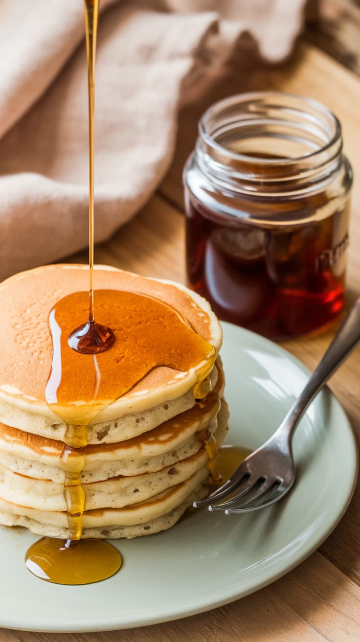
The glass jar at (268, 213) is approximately 7 cm in width.
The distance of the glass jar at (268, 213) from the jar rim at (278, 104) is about 8 cm.
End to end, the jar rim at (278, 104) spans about 7 cm.
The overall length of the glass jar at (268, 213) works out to 11 cm.
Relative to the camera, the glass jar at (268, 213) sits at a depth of 55 cm.
